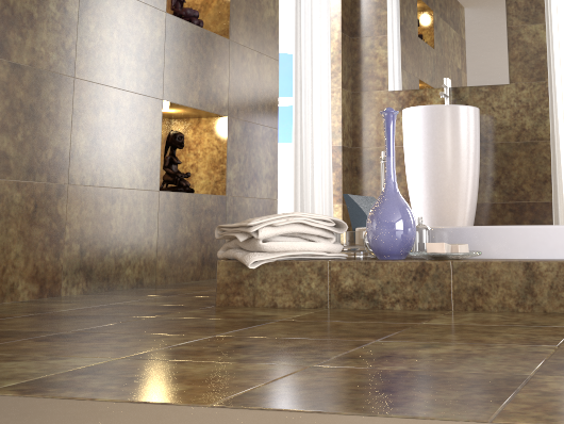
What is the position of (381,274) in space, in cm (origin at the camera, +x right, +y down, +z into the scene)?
(26, 16, 248)

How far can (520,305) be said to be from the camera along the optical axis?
2.34 metres

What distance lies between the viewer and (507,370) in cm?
139

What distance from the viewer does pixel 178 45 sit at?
380 cm

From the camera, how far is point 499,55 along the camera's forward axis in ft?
18.1

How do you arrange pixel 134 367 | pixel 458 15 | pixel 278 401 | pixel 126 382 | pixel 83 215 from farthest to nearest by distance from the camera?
pixel 458 15, pixel 83 215, pixel 134 367, pixel 126 382, pixel 278 401

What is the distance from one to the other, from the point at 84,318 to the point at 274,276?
1.69 ft

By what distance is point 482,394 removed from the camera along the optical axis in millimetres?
1197

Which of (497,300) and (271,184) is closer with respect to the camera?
(497,300)

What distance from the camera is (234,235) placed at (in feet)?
8.59

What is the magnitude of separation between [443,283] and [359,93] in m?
3.59

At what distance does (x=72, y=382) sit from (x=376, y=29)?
4.77m

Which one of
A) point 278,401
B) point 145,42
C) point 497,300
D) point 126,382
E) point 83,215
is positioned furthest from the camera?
point 145,42

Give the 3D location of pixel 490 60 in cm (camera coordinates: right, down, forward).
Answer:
(128, -92, 554)

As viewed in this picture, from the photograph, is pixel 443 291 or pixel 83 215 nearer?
pixel 443 291

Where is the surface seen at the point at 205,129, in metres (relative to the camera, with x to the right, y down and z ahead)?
(-0.35, -0.38, 4.27)

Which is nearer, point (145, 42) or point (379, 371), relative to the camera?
point (379, 371)

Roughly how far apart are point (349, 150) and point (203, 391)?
4.64 m

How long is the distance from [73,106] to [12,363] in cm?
172

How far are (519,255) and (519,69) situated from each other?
3253 mm

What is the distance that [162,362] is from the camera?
5.06 feet

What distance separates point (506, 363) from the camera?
146cm

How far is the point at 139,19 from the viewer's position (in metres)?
3.52
